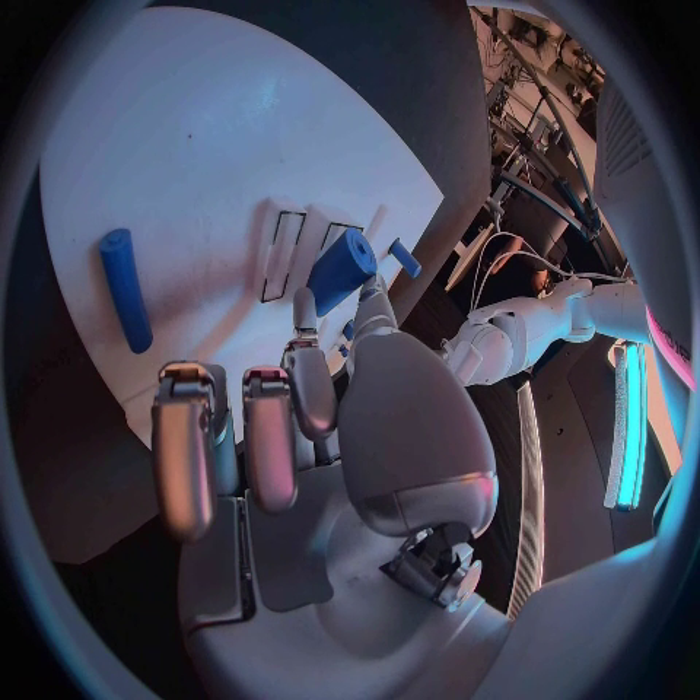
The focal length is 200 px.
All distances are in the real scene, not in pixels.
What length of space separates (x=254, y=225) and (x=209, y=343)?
0.08m

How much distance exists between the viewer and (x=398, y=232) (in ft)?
0.72

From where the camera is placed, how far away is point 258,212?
9.2 centimetres

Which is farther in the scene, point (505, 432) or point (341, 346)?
point (505, 432)

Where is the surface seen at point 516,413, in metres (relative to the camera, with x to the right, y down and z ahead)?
(2.529, 0.762, 2.147)

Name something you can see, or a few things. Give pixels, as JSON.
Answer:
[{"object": "blue rod", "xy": [127, 289]}, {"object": "short blue cylinder", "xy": [344, 269]}, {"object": "board", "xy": [190, 146]}]

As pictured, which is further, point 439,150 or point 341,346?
point 341,346

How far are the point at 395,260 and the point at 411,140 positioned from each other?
0.15 meters

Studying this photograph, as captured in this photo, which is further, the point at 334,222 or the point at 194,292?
the point at 334,222

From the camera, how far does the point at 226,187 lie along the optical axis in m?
0.07

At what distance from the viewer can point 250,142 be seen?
2.48 inches

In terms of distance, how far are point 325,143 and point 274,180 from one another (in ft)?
0.12

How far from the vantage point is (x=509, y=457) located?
1.58m

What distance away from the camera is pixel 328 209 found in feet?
0.41

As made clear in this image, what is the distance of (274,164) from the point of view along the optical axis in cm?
7.9

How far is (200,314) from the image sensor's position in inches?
4.07

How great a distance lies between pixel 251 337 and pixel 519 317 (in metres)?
0.42

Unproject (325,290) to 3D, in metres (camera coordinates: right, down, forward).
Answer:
(-0.013, -0.031, 0.129)
